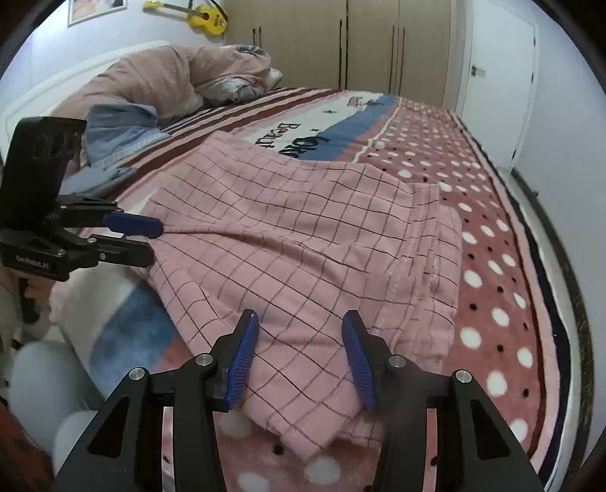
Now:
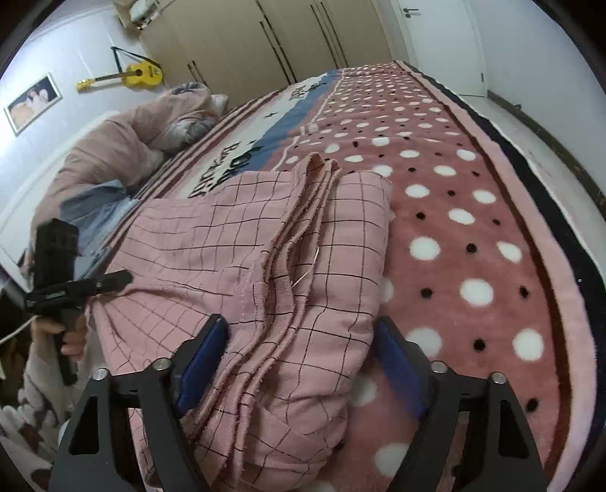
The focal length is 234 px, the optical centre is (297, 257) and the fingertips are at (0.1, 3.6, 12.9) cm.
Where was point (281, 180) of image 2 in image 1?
[403, 189]
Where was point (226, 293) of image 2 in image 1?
[354, 266]
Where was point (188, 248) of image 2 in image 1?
[295, 209]
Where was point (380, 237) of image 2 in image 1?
[461, 259]
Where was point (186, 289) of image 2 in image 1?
[302, 248]
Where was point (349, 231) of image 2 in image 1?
[448, 250]
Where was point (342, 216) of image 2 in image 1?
[444, 238]
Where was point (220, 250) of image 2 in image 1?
[343, 226]
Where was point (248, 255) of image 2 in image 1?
[378, 242]
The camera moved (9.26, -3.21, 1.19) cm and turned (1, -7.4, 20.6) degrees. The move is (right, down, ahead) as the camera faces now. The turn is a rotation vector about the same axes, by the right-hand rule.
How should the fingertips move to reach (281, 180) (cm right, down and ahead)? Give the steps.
In image 1: (403, 189)
Lens distortion: too large to triangulate
Estimated depth ≈ 14.9 cm
Right of the camera ≈ -1.0 cm
Down from the camera ≈ -5.1 cm
Offset = (right, down, depth) − fingertips = (-1.0, -5.1, 14.9) − (0.1, 3.6, 12.9) = (-1.1, -8.7, 2.0) cm
Is that point where the fingertips would close? no
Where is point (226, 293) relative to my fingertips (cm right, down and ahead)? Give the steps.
In image 1: (354, 266)
Lens distortion: small
With the camera's turn undone = (354, 266) rotated by (-1, 7.4, -20.6) degrees = (387, 243)
Shift in x = 387 − 226 = 161 px
Pixels from centre = 387 − 297 = 90 px
Depth = (focal length × move right − pixels from centre × move ahead) / shift = (234 × 9.26 − 90 × 1.19) / 161 = (2166.84 − 107.1) / 161 = 2059.74 / 161 = 12.8 cm
Right of the camera ≈ -4.1 cm
Down from the camera ≈ 2.0 cm
Offset = (right, down, depth) − fingertips = (-4.1, 2.0, 12.8) − (0.1, 3.6, 12.9) = (-4.2, -1.6, -0.1) cm
Is that point where the fingertips would close? maybe
